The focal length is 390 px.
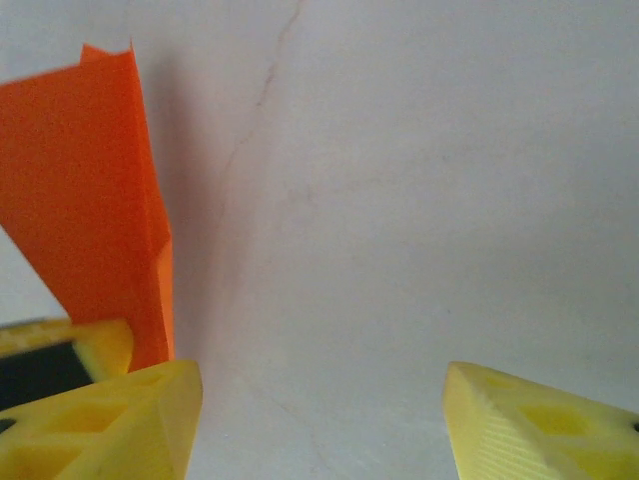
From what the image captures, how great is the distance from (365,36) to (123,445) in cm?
13.4

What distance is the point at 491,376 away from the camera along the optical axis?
0.08 m

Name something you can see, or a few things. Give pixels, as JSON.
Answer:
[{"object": "plane", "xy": [90, 200]}]

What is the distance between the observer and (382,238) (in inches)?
5.50

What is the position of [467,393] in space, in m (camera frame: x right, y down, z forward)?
(0.031, 0.032, 0.080)

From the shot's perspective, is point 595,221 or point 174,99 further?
point 174,99

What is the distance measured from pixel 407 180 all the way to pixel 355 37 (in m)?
0.05

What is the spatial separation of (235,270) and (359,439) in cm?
9.2

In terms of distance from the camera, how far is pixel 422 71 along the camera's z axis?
12.4 centimetres

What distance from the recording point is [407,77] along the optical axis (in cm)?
12.7

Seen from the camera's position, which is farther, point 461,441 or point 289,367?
point 289,367

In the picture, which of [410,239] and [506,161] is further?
[410,239]

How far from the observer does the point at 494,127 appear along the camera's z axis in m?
0.11

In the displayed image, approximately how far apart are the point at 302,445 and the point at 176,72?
0.19 metres

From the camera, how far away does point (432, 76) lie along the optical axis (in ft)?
0.40

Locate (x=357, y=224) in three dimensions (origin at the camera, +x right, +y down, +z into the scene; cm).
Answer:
(1.5, -0.6, 14.5)

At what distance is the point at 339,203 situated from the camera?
14.8 cm

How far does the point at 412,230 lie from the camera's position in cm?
13.3
